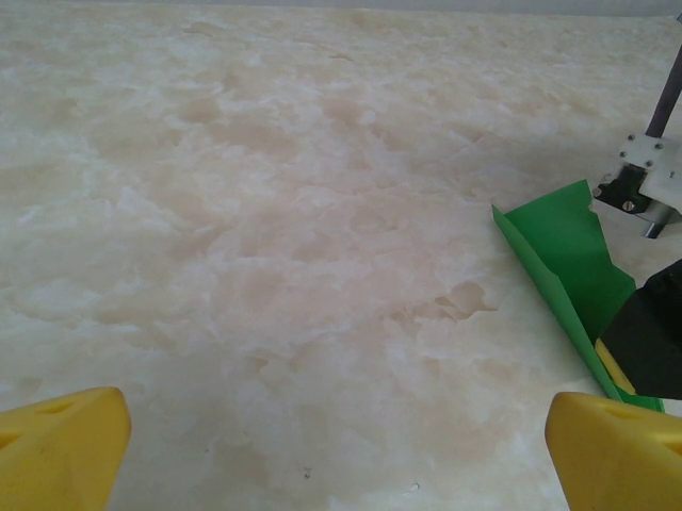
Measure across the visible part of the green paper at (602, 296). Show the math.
Physical span ≈ 5.3 cm
Opposite edges: (558, 318), (633, 281)
Span in pixels = √((633 − 558)² + (318 − 281)²) = 84 px
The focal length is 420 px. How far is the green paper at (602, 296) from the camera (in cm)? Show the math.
Distance from the camera = focal length × physical span / span in pixels = 420 × 5.3 / 84 = 26.5 cm
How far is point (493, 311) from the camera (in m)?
0.294
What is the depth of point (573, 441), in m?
0.085
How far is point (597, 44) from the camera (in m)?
0.575
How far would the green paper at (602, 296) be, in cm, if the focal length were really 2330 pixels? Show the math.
Distance from the camera = focal length × physical span / span in pixels = 2330 × 5.3 / 84 = 147.0 cm
